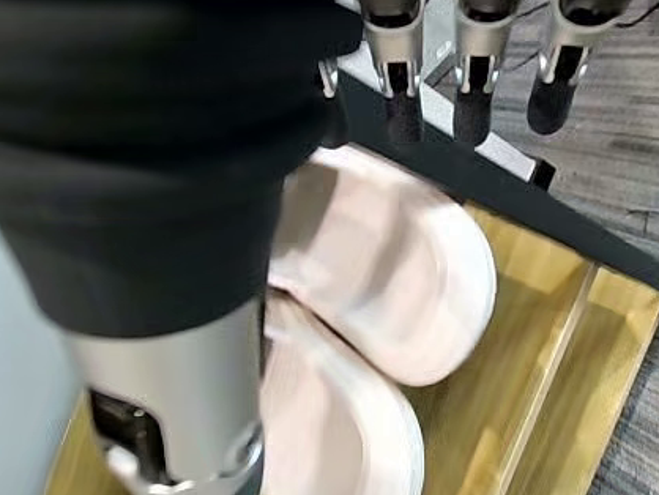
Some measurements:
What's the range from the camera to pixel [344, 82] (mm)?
178
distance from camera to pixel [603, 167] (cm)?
62.3
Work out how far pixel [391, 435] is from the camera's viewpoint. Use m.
0.208
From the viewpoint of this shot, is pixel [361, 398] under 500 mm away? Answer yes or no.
yes
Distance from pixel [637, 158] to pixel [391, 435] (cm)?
56.1
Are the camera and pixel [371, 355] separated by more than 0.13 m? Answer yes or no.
yes
